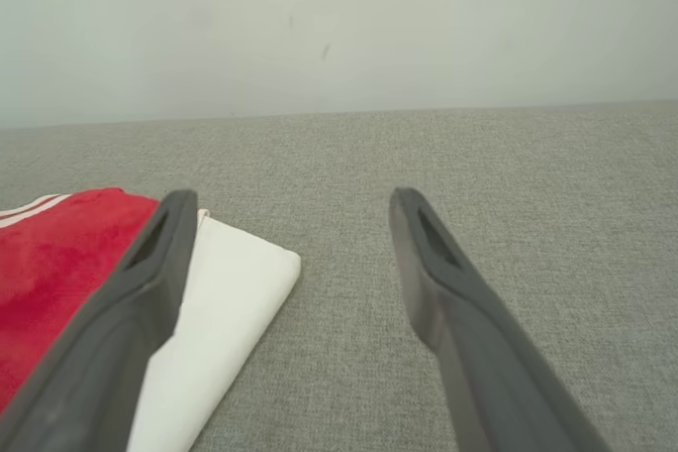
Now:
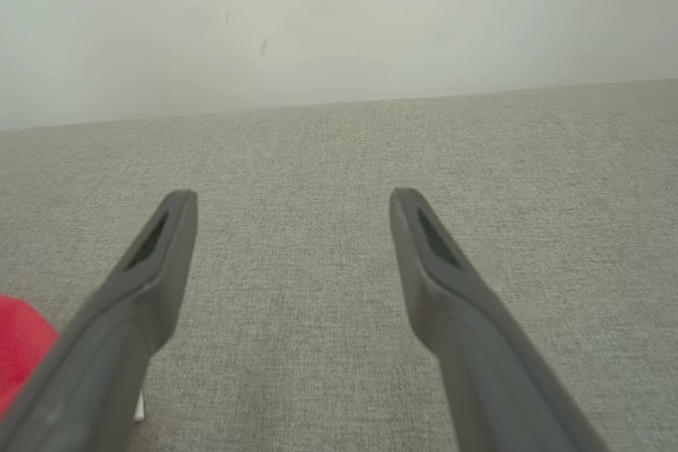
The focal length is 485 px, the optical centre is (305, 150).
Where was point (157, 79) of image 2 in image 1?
[218, 80]
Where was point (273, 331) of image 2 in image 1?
[363, 342]
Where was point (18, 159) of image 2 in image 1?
[91, 154]
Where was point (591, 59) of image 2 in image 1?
[666, 73]
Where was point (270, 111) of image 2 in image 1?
[338, 116]
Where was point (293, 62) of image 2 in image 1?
[354, 67]
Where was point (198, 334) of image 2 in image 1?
[286, 340]
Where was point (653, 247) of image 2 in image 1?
out of view
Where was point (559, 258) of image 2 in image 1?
[661, 282]
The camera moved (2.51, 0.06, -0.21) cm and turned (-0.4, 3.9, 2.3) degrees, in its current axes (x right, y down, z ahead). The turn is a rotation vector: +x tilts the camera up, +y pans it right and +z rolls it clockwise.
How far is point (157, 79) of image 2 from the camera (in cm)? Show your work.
Same point in image 1: (218, 80)
Lens distortion: small
Corrected for the turn = (218, 80) rotated by (0.4, -3.9, -2.3) degrees = (180, 80)
Parallax in x = 180 − 157 = 23 px
Pixels from centre = 180 − 305 = -125 px
Depth = (focal length × move right − pixels from centre × move ahead) / parallax = (485 × 2.51 − (-125) × (-0.21)) / 23 = (1217.35 − 26.25) / 23 = 1191.1 / 23 = 51.8 cm
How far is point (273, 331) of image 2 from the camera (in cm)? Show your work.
Same point in image 1: (363, 342)
Lens distortion: small
Corrected for the turn = (363, 342) rotated by (0.4, -3.9, -2.3) degrees = (337, 335)
Parallax in x = 337 − 273 = 64 px
Pixels from centre = 337 − 305 = 32 px
Depth = (focal length × move right − pixels from centre × move ahead) / parallax = (485 × 2.51 − 32 × (-0.21)) / 64 = (1217.35 − (-6.72)) / 64 = 1224.07 / 64 = 19.1 cm
